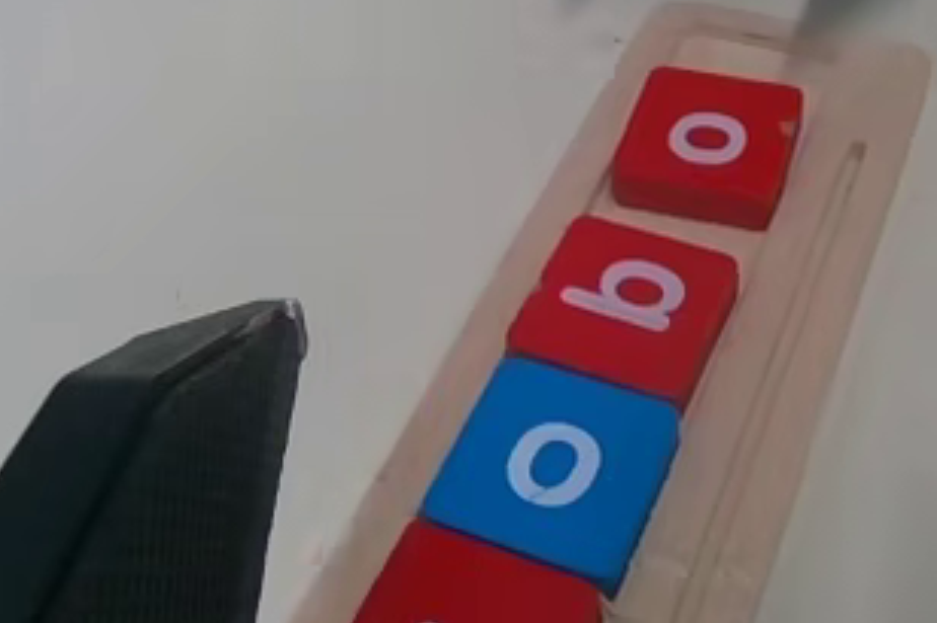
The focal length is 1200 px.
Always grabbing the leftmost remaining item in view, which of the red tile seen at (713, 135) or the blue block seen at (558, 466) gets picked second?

The red tile.

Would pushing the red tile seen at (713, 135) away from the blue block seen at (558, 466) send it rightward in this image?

Yes.

